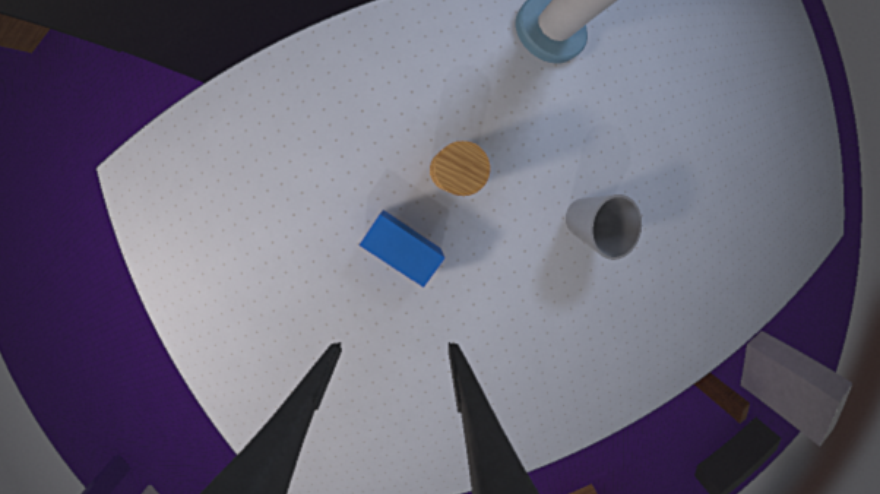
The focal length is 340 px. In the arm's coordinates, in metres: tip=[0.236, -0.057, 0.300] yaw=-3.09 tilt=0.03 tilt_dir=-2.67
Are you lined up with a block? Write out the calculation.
Block: at (402, 249)
Spot straight below the gripper: (403, 241)
Offset right in the picture: about -0.001 m
Offset up in the picture: about -0.007 m
Picture right, in the arm's axes = (cos(yaw), sin(yaw)) = (cos(-3.09), sin(-3.09)) = (-0.999, -0.052)
Picture up, in the arm's axes = (-sin(yaw), cos(yaw)) = (0.052, -0.999)
Move = offset right * picture right + offset up * picture up = -0.001 * (-0.999, -0.052) + (-0.007) * (0.052, -0.999) = (0.001, 0.007) m
Target = tip + move = (0.236, -0.057) + (0.001, 0.007) = (0.237, -0.050) m
Distance to move = sqrt(0.001^2 + 0.007^2) = 0.007 m
Lined up (within 0.02 m)? 0.007 < 0.02, so yes
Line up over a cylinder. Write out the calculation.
Cylinder: at (461, 168)
Spot straight below the gripper: (403, 241)
Offset right in the picture: about 0.052 m
Offset up in the picture: about 0.070 m
Picture right, in the arm's axes = (cos(yaw), sin(yaw)) = (cos(-3.09), sin(-3.09)) = (-0.999, -0.052)
Picture up, in the arm's axes = (-sin(yaw), cos(yaw)) = (0.052, -0.999)
Move = offset right * picture right + offset up * picture up = 0.052 * (-0.999, -0.052) + 0.070 * (0.052, -0.999) = (-0.048, -0.073) m
Target = tip + move = (0.236, -0.057) + (-0.048, -0.073) = (0.188, -0.130) m
Distance to move = sqrt((-0.048)^2 + (-0.073)^2) = 0.087 m
Lined up to begin with (within 0.02 m)? 0.087 >= 0.02, so no
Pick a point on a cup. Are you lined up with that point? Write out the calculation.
Cup: at (608, 224)
Spot straight below the gripper: (403, 241)
Offset right in the picture: about 0.241 m
Offset up in the picture: about 0.013 m
Picture right, in the arm's axes = (cos(yaw), sin(yaw)) = (cos(-3.09), sin(-3.09)) = (-0.999, -0.052)
Picture up, in the arm's axes = (-sin(yaw), cos(yaw)) = (0.052, -0.999)
Move = offset right * picture right + offset up * picture up = 0.241 * (-0.999, -0.052) + 0.013 * (0.052, -0.999) = (-0.240, -0.026) m
Target = tip + move = (0.236, -0.057) + (-0.240, -0.026) = (-0.004, -0.083) m
Distance to move = sqrt((-0.240)^2 + (-0.026)^2) = 0.241 m
Lined up (within 0.02 m)? 0.241 >= 0.02, so no
